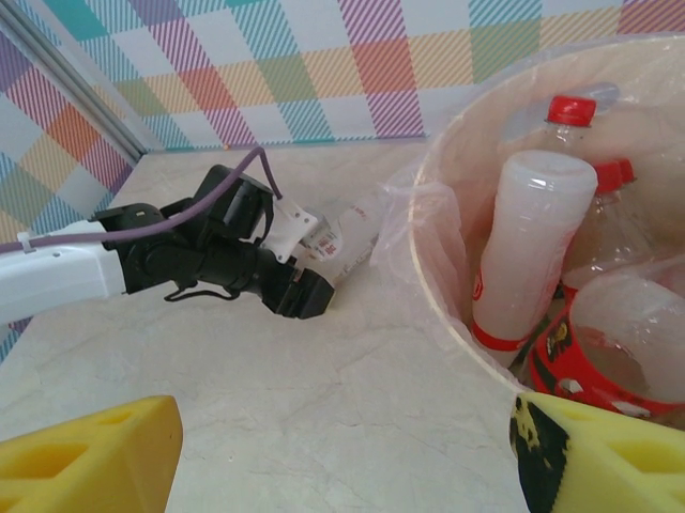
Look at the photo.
From the red label at (562, 373), is the gripper toward the right or left edge of the image? Answer: Left.
If we moved the red cap at (574, 111) instead of the camera, which way sideways would it need to go to be horizontally centred in the photo? Answer: Left.
On screen, must the red label at (562, 373) move down or up to reach the red cap at (574, 111)? Answer: Up.
Will the fingertips go beyond the red label at (562, 373) if the gripper is pushed forward 18 cm? True or false? Answer: True.
